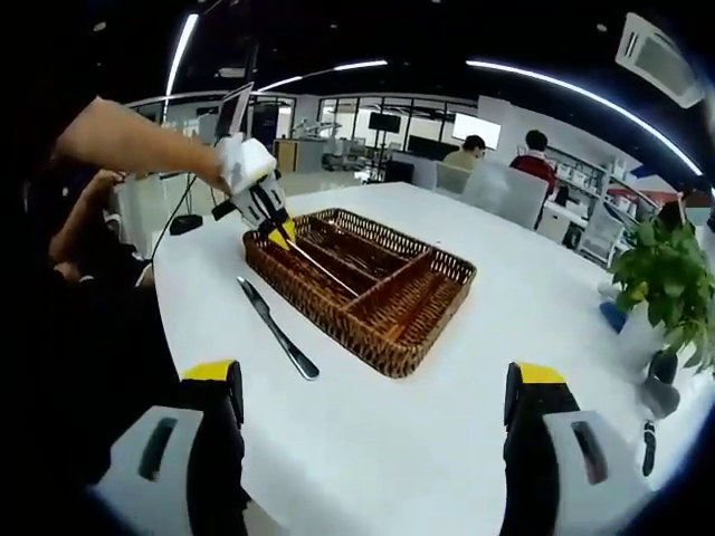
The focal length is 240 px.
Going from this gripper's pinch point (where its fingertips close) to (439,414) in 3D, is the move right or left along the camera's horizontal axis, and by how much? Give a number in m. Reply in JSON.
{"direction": "right", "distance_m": 0.062}

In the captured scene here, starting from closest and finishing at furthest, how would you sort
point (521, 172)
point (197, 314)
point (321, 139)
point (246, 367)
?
1. point (246, 367)
2. point (197, 314)
3. point (521, 172)
4. point (321, 139)

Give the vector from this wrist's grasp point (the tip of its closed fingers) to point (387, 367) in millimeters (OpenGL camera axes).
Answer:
(7, -62, -111)

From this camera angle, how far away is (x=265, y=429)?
0.163 m

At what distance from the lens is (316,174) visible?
4557 mm

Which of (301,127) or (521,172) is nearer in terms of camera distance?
(521,172)

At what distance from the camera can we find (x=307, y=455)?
5.92 inches

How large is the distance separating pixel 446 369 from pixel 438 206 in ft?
2.601

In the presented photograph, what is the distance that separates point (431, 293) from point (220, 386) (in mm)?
351

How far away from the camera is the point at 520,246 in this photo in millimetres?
685

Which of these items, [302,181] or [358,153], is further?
[358,153]

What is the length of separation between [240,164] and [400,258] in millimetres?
280

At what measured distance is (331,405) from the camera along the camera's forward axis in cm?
20.2

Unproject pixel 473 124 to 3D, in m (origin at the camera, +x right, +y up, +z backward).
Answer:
(1.294, 1.717, -2.408)

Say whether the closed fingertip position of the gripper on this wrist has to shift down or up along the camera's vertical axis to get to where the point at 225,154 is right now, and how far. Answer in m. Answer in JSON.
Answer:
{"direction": "up", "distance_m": 0.192}

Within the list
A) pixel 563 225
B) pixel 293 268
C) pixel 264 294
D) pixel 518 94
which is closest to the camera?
pixel 264 294

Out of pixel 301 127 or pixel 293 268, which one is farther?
pixel 301 127

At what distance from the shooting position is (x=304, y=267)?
0.396 m

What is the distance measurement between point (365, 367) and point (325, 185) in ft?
12.852

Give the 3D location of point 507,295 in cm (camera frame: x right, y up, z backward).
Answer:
(27.9, -7.1, -41.7)

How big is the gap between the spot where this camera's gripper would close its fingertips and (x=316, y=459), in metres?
0.136

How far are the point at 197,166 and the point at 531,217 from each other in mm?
1242

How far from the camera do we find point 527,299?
410 mm

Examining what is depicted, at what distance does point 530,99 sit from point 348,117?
169.13 inches

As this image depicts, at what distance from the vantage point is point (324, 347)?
0.877 feet

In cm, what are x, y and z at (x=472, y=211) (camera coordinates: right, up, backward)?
(44.2, 21.3, -94.6)

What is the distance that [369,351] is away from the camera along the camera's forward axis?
0.245 meters
